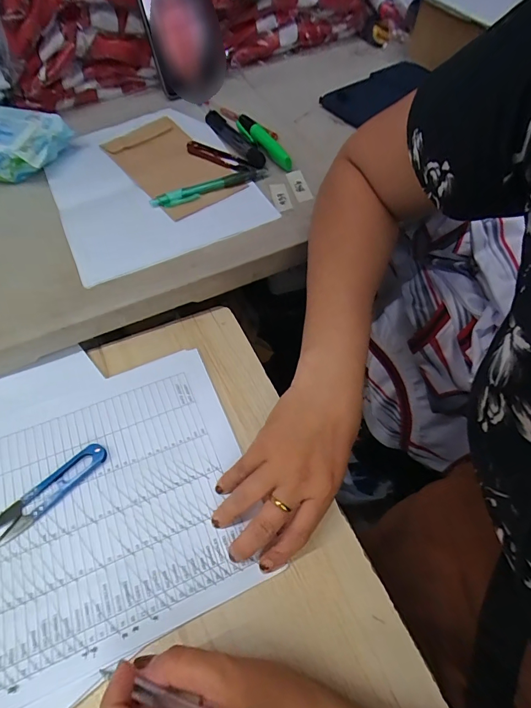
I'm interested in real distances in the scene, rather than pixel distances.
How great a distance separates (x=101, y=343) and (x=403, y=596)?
381 millimetres

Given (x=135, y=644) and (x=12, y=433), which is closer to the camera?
(x=135, y=644)

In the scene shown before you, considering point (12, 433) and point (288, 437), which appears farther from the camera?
point (12, 433)

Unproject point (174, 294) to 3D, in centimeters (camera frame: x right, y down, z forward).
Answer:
(-9.0, -5.9, 38.4)

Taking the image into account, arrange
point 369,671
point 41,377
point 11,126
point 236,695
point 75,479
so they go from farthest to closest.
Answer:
point 11,126, point 41,377, point 75,479, point 369,671, point 236,695

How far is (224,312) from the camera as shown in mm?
427

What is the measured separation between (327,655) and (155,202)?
1.457 ft

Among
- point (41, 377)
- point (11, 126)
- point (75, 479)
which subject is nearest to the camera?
point (75, 479)

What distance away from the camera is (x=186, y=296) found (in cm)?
39.5

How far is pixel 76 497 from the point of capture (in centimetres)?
31.7

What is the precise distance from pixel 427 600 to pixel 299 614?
141mm

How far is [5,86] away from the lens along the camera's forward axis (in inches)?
20.11

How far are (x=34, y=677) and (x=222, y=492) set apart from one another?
16.4 cm

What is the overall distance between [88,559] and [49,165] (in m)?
0.454

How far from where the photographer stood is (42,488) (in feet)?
1.043

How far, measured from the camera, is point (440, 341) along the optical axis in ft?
1.645

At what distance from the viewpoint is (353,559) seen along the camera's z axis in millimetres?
300

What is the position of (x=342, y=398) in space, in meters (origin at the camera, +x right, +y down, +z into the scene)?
(0.059, 0.034, 0.299)

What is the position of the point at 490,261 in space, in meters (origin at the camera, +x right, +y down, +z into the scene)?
(0.274, -0.113, 0.475)

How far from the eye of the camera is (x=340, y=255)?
1.097ft

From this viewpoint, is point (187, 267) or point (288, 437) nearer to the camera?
point (288, 437)

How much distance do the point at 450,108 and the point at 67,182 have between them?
42.2cm

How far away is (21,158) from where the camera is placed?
458 millimetres
